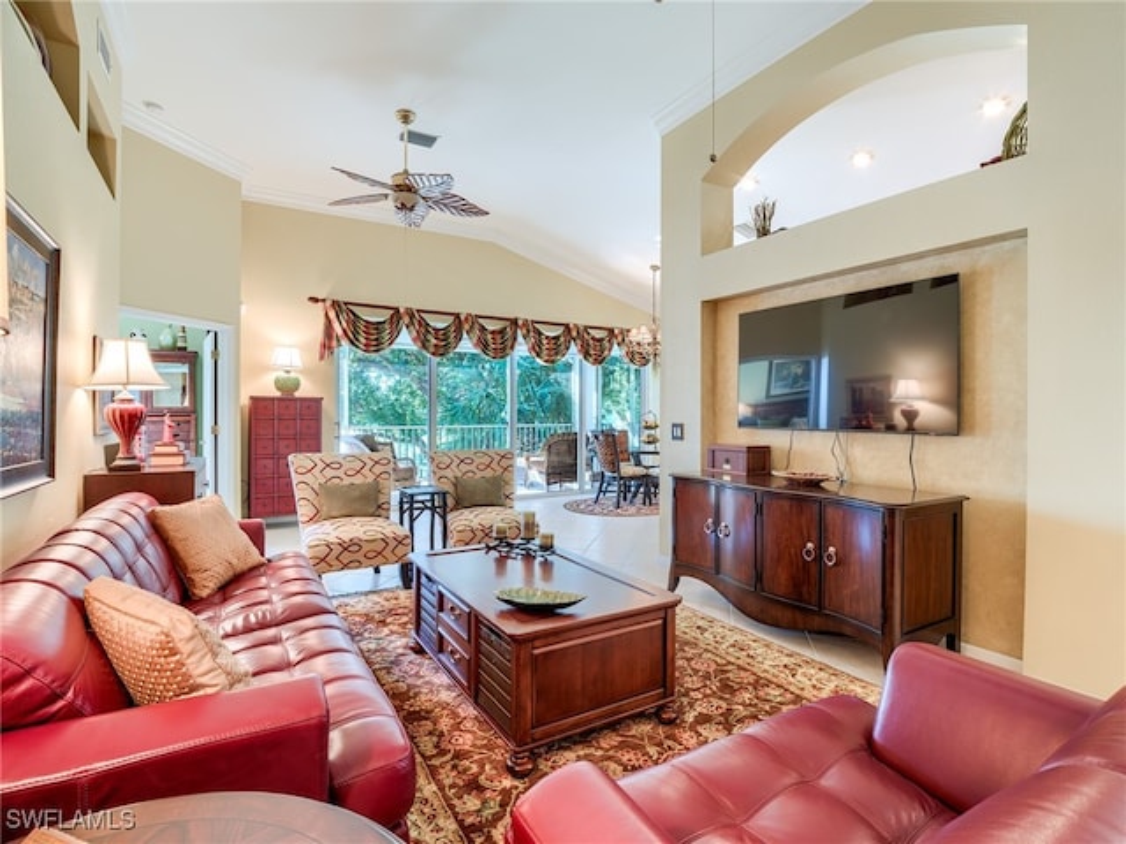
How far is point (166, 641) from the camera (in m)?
1.323
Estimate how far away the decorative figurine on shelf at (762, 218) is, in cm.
389.1
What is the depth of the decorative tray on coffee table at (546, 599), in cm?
216.6
